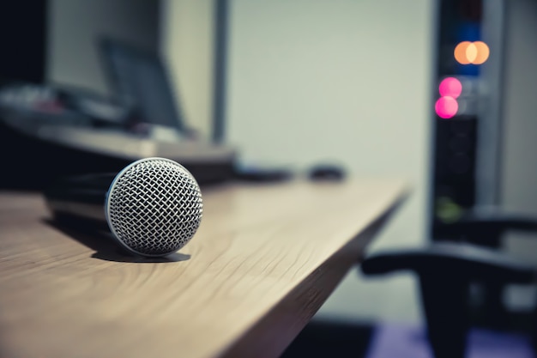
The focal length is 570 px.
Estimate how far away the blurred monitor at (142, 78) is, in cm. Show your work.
Edge pixels: (101, 37), (183, 130)
Real size across the view: about 31.1 cm
Size in the image = sqrt((183 - 101)^2 + (130 - 37)^2) = 124 px
Depth = focal length * real size / size in the image = 570 * 31.1 / 124 = 143.0 cm
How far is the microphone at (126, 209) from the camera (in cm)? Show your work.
Edge pixels: (52, 213), (195, 178)
Real size across the view: about 10.0 cm
Size in the image = sqrt((195 - 52)^2 + (213 - 178)^2) = 147 px
Depth = focal length * real size / size in the image = 570 * 10.0 / 147 = 38.8 cm
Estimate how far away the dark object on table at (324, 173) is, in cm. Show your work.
Edge pixels: (308, 171), (345, 172)
Real size across the view: about 11.1 cm
Size in the image = sqrt((345 - 308)^2 + (172 - 171)^2) = 37 px
Depth = focal length * real size / size in the image = 570 * 11.1 / 37 = 171.0 cm
